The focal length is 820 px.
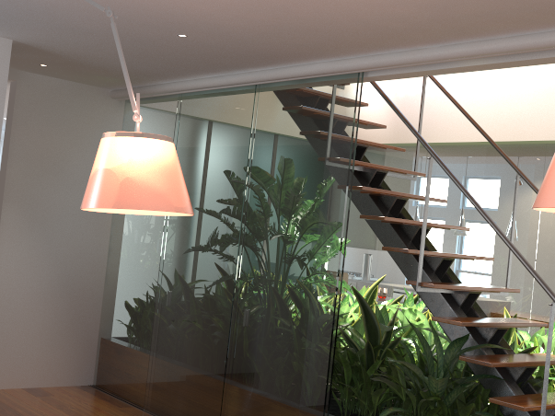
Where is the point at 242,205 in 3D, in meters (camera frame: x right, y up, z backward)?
(-0.22, 0.01, -5.16)

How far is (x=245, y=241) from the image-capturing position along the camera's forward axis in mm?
5097

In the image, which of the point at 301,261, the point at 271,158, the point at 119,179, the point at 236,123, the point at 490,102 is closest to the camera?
the point at 119,179

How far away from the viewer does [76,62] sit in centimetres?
543

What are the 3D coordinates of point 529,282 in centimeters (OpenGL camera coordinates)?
(196, -58, -632)

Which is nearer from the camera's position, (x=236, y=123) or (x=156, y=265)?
(x=236, y=123)

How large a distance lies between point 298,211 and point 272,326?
0.70 metres

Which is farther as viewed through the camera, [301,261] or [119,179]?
[301,261]

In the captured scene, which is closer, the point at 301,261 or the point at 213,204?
the point at 301,261

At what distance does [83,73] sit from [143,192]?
3.68 m

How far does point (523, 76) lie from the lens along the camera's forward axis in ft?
20.9

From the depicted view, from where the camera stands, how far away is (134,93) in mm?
6179

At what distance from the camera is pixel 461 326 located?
4067mm

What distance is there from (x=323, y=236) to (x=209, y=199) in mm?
1167

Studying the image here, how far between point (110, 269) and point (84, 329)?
517 mm

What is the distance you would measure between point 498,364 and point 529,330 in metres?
2.51

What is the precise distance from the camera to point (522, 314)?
6347mm

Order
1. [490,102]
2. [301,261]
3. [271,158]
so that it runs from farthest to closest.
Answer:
1. [490,102]
2. [271,158]
3. [301,261]

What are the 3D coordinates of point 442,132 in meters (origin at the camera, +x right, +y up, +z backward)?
(1.41, 0.65, -6.95)

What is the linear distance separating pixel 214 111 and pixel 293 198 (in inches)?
41.9

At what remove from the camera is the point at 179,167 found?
8.40ft

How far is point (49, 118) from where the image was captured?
6.18m

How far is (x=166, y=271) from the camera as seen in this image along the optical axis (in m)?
5.77
